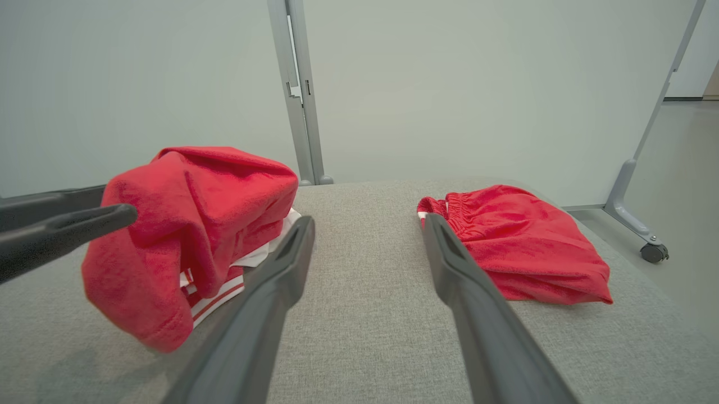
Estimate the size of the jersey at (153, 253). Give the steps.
True size ≈ 15.3 cm
Edges: (101, 311), (245, 152)
Apparent size = √((245 − 101)² + (311 − 152)²) = 215 px
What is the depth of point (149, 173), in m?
0.167
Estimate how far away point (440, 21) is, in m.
0.611
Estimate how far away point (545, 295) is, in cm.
23.4
